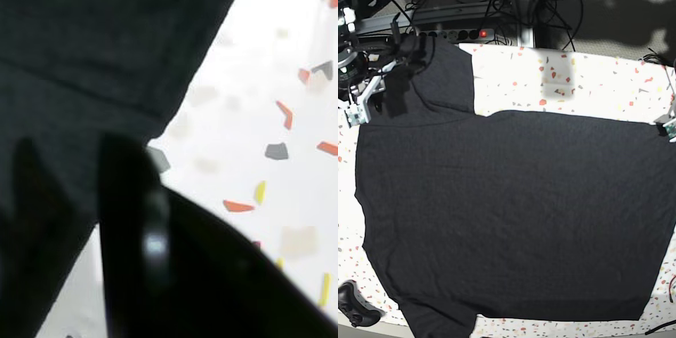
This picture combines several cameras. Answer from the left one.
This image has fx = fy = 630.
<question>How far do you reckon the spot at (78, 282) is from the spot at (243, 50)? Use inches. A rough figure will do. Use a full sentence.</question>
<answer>The vector from the spot at (78, 282) to the spot at (243, 50) has a length of 4 inches.</answer>
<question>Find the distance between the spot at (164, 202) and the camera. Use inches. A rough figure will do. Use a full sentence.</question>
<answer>Measured from the camera, the spot at (164, 202) is 4 inches away.</answer>
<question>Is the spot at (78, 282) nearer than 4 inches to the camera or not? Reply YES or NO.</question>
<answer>NO</answer>
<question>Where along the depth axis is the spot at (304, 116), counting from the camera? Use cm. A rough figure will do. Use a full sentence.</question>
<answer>From where the picture was taken, the spot at (304, 116) is about 26 centimeters away.</answer>
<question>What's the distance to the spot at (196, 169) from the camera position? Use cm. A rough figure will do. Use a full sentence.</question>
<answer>Looking through the camera, the spot at (196, 169) is about 24 centimeters away.</answer>
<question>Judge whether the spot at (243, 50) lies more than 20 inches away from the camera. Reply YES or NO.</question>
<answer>NO</answer>
